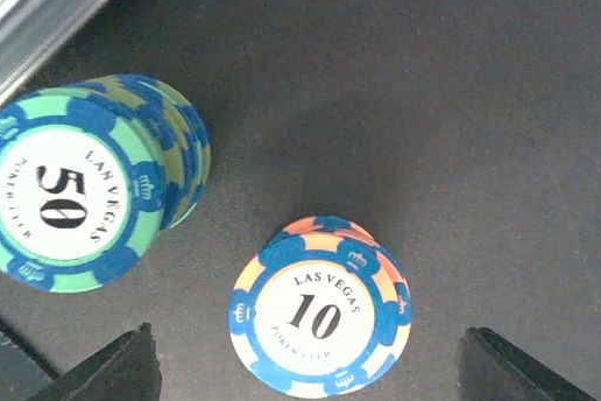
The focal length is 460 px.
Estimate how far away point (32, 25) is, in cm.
10.2
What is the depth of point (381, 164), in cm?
13.5
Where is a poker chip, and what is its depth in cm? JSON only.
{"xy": [320, 301], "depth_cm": 10.4}
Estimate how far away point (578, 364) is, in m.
0.14
